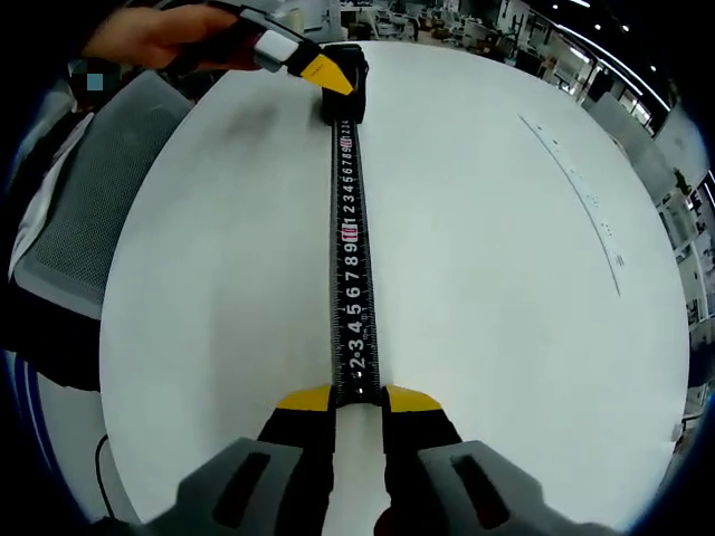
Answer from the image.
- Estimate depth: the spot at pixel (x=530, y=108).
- 277 millimeters.
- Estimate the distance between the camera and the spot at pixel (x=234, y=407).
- 120 millimeters.
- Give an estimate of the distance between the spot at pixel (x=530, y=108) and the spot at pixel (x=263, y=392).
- 563 millimeters.
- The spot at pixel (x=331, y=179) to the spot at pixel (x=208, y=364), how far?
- 169 millimeters.
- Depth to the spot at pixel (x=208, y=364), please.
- 129 millimeters.
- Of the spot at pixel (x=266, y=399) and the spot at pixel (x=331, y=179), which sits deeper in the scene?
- The spot at pixel (x=331, y=179).
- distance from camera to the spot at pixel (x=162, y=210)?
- 181 millimeters.
